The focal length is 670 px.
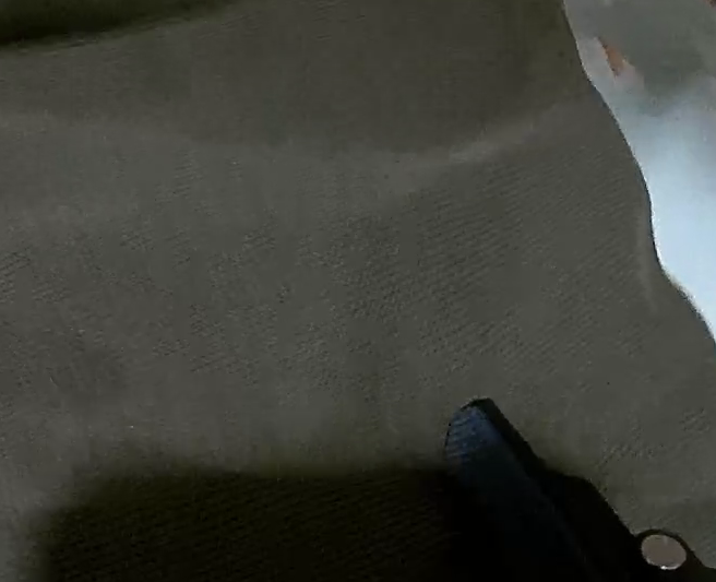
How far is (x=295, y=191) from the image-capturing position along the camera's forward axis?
152 mm

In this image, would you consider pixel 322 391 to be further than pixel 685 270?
No

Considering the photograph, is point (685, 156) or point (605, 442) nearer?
point (605, 442)

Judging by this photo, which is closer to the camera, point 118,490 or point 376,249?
point 118,490

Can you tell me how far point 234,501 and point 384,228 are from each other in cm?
7.1

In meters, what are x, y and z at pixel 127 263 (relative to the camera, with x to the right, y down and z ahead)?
(-0.047, -0.005, 0.131)

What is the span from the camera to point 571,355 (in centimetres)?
15.4

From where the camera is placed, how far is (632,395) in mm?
154

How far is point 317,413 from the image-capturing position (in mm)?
129

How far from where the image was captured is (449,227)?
160mm

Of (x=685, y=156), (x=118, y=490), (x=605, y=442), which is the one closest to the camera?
(x=118, y=490)

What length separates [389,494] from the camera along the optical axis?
0.124 meters

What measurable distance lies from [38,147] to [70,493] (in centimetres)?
7.6

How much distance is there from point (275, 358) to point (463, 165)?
2.90 inches

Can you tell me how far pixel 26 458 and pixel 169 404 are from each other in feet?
0.093

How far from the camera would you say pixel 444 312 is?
0.149 metres

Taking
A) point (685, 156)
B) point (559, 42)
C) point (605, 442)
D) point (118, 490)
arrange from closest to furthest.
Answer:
point (118, 490) → point (605, 442) → point (559, 42) → point (685, 156)

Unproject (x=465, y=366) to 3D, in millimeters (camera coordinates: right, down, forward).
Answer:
(24, 16, 144)

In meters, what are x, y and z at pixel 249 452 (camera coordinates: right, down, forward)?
(-0.019, 0.030, 0.120)

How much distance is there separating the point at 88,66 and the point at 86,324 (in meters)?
0.068

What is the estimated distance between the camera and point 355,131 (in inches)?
6.48

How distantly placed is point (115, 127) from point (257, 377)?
6.6 centimetres

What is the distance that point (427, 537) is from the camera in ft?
0.395
